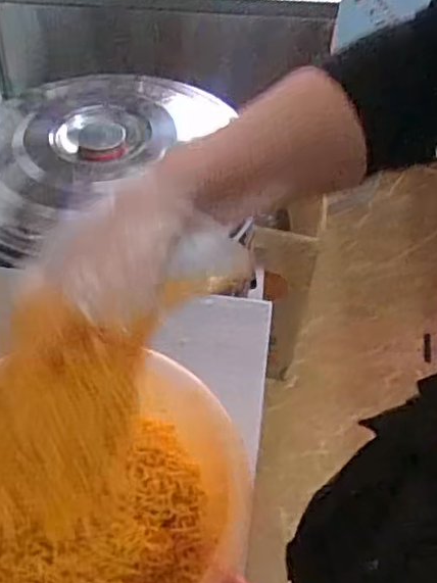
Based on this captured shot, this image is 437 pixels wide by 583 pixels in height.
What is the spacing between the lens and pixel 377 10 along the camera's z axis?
1591 mm

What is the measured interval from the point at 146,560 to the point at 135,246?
25.7 centimetres

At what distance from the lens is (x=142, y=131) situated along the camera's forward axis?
34.82 inches

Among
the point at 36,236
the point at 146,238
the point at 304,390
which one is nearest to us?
the point at 146,238

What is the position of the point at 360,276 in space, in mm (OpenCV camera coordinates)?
(349, -42, 1767)

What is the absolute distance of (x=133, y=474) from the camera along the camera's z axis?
19.88 inches

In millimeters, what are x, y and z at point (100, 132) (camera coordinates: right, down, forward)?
(-159, -214, 888)

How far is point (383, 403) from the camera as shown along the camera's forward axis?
1.491 m

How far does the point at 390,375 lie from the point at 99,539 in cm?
114.7

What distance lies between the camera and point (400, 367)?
1546 mm

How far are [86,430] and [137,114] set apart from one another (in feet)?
2.133

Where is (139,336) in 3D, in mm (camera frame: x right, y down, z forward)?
(-41, 22, 344)

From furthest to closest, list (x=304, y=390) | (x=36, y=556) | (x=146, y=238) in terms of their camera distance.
(x=304, y=390) > (x=36, y=556) > (x=146, y=238)

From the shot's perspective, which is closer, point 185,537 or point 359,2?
point 185,537

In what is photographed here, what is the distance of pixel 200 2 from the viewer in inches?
45.47

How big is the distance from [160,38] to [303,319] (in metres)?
0.777

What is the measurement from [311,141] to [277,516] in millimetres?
1063

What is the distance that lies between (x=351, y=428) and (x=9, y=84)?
37.56 inches

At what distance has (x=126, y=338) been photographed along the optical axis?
0.342 metres

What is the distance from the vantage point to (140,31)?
46.14 inches

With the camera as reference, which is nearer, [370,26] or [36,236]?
[36,236]

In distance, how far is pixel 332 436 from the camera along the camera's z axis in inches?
56.41
